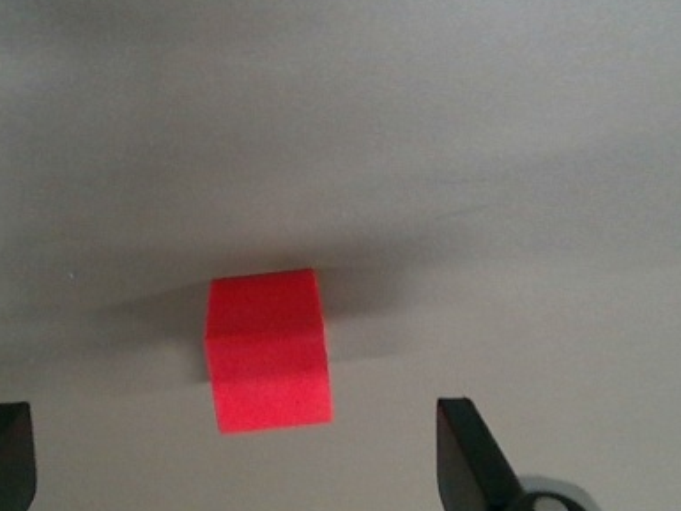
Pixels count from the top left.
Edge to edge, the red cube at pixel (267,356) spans 3 cm.
